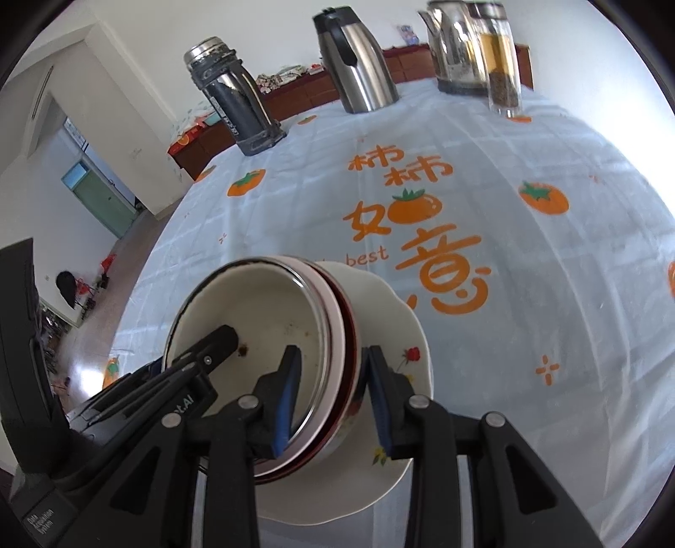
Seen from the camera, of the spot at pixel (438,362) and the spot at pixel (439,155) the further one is the spot at pixel (439,155).
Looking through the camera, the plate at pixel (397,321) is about 0.143 metres away.
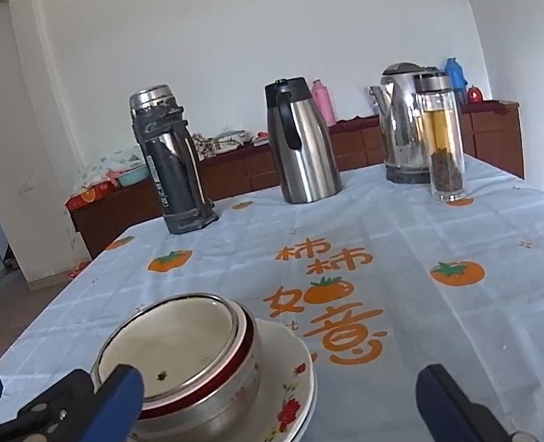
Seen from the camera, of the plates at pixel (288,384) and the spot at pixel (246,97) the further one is the spot at pixel (246,97).
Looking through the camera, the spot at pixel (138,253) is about 0.730 metres away.
